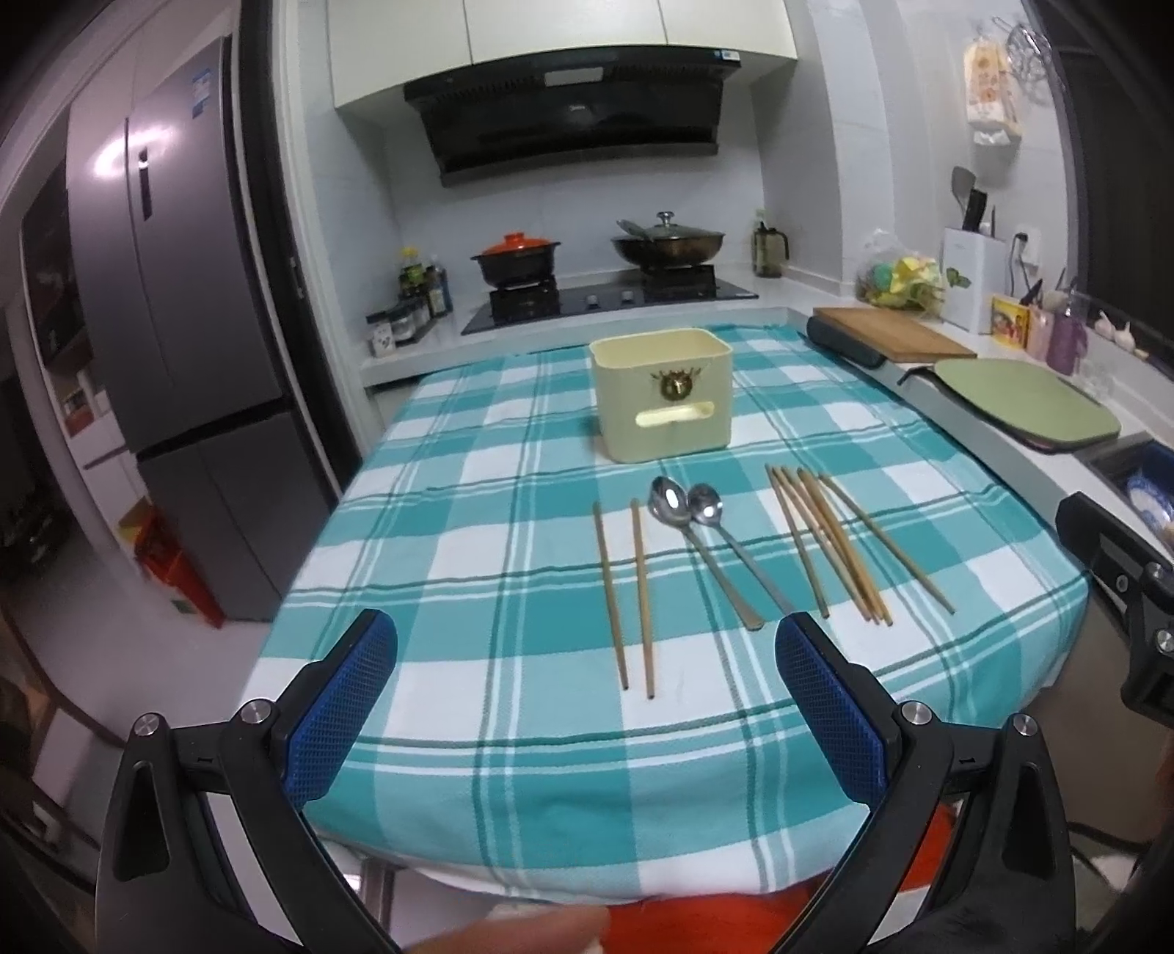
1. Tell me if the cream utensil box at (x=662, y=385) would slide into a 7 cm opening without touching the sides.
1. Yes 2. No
2
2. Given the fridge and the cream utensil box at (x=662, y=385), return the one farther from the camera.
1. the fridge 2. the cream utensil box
1
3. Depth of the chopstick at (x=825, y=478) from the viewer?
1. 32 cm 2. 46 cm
2
